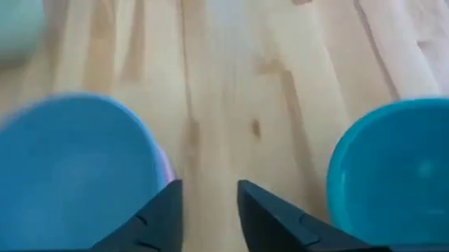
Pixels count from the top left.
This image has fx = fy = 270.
Is the target, the bowl at x=391, y=175, left or right of where the fingers are? Answer in a sentence.
I'd say right.
